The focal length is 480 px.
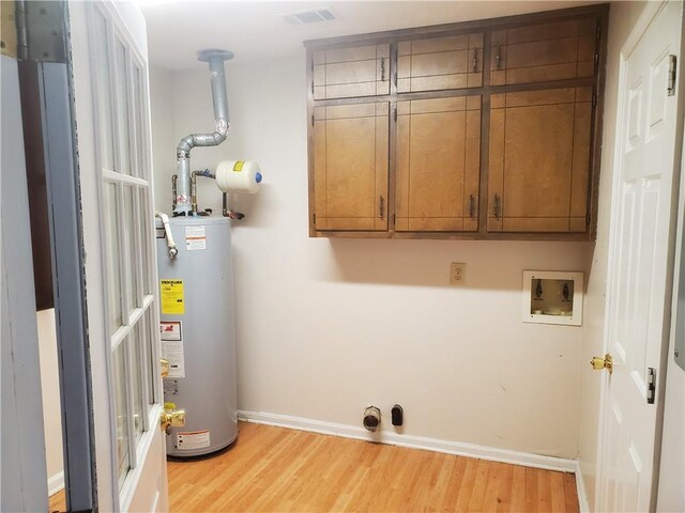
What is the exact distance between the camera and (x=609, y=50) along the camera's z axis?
2.07 meters

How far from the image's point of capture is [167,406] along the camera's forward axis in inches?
58.2

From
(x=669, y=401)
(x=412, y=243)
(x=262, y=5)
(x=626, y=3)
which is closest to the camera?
(x=669, y=401)

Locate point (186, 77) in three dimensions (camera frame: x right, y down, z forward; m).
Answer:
(-1.01, -1.17, 3.12)

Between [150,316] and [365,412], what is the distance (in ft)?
6.23

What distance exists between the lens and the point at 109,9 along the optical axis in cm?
93

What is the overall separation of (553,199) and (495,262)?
20.0 inches

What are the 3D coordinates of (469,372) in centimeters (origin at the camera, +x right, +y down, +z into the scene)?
(72, 66, 274)

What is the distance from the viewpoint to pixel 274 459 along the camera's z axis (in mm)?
2748

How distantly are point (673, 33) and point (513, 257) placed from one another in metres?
1.60

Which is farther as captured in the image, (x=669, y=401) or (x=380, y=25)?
(x=380, y=25)

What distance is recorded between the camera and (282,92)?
2936 millimetres

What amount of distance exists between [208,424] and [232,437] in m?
0.21

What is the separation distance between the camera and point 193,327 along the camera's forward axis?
270cm

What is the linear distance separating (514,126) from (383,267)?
1.05 m

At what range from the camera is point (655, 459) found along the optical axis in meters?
1.06

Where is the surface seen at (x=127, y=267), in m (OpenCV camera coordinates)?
(-0.50, 0.03, 1.13)

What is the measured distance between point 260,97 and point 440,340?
1.84 m

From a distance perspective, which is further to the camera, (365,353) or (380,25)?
(365,353)

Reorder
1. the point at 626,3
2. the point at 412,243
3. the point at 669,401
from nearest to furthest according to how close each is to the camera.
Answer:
the point at 669,401 → the point at 626,3 → the point at 412,243

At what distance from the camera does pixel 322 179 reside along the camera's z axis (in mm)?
2605

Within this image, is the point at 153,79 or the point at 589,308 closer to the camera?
the point at 589,308

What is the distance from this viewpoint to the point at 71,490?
65cm
